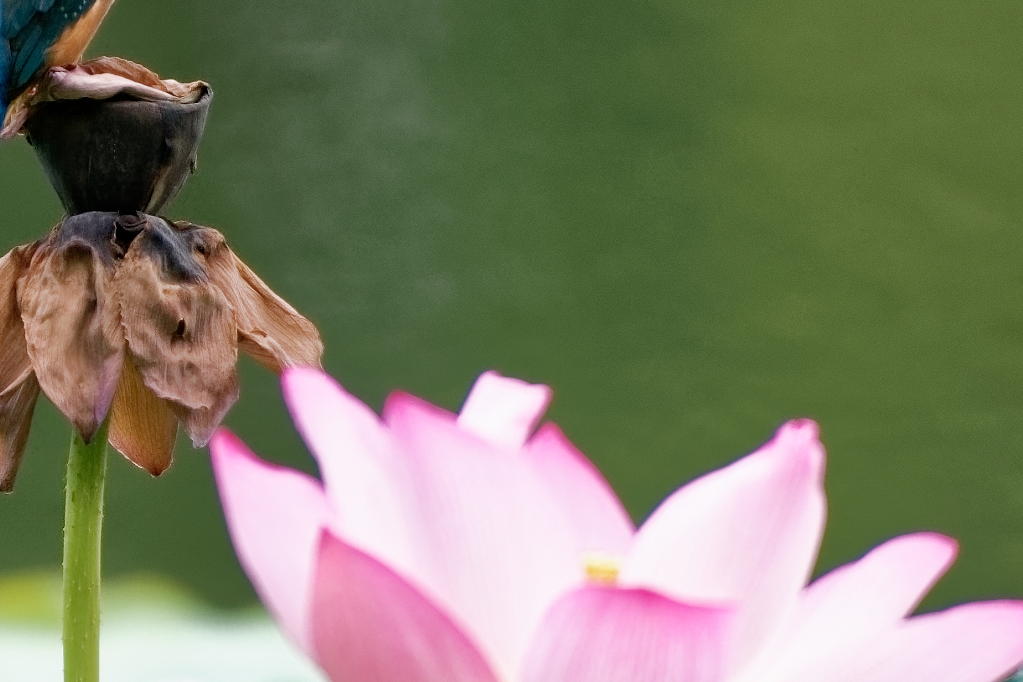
how wide the dark lotus seed pod is?
A: 0.7 cm B: 2.8 cm C: 5.5 cm D: 1.4 cm
C: 5.5 cm
how far away is the dark lotus seed pod from the camera in this shot
A: 86.1 cm B: 145.3 cm
A: 86.1 cm
What's the distance to the dried brown petal located at [5, 371] from the camera position?
A: 148.7 cm B: 264.7 cm C: 83.5 cm D: 471.1 cm
C: 83.5 cm
